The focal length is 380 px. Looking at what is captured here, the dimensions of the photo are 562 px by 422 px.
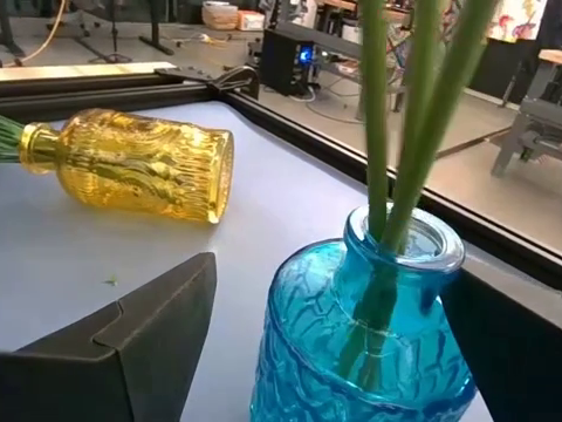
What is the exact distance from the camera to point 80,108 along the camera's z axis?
1.273 feet

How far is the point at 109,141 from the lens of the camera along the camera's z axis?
23.5 centimetres

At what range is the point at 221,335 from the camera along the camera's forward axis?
0.19m

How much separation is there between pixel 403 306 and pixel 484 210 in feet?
7.45

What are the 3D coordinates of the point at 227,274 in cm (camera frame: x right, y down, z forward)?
(-3.1, 3.7, 22.6)

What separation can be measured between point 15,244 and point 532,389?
0.25m

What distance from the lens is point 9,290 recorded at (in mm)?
197

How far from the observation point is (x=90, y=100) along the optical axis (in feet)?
1.28

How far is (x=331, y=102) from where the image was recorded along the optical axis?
3355 mm

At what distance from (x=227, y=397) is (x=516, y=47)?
4926 millimetres

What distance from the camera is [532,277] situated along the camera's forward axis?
0.26 m

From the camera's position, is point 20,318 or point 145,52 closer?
point 20,318

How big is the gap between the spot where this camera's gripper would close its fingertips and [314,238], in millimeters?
159

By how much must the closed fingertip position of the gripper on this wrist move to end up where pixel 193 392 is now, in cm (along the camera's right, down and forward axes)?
(-5.3, 5.9, 5.5)

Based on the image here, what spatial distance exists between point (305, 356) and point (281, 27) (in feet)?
11.88

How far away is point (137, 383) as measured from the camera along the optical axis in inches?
2.54

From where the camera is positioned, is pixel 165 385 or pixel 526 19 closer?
pixel 165 385

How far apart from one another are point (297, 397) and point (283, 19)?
3.83 meters

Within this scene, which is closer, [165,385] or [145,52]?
[165,385]

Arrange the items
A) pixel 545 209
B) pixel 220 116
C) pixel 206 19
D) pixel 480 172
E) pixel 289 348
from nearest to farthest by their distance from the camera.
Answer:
pixel 289 348, pixel 220 116, pixel 545 209, pixel 480 172, pixel 206 19

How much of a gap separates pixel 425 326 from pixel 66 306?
17.4 cm

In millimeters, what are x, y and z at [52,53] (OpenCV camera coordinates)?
(-1911, -1318, 3257)

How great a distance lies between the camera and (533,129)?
8.251 feet

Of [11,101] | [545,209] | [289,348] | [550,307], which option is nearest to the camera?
[550,307]

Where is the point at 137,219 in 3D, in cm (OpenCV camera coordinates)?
(-9.5, 0.6, 26.0)

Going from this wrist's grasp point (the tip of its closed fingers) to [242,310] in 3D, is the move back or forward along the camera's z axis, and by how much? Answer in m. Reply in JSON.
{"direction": "forward", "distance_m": 0.096}

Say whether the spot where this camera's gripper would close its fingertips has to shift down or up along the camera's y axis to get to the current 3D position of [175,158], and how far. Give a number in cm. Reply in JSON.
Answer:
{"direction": "up", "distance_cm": 4.9}
